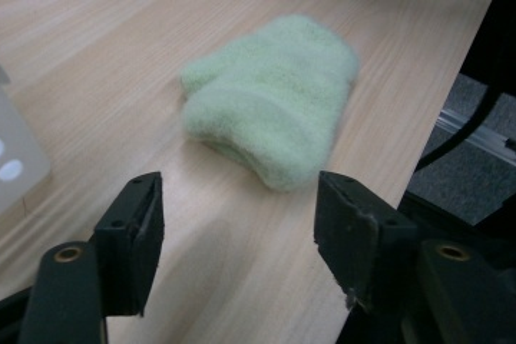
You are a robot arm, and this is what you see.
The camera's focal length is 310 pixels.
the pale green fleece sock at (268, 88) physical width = 75 millimeters
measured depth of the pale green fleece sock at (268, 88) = 152 millimeters
